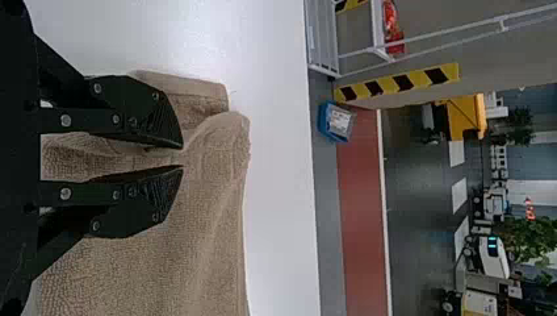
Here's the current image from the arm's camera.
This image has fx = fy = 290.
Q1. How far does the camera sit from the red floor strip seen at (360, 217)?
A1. Close to 2.44m.

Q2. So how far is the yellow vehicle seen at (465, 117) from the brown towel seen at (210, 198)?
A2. I'd say 4.30m.

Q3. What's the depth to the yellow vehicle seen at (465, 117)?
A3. 3.71m, roughly.

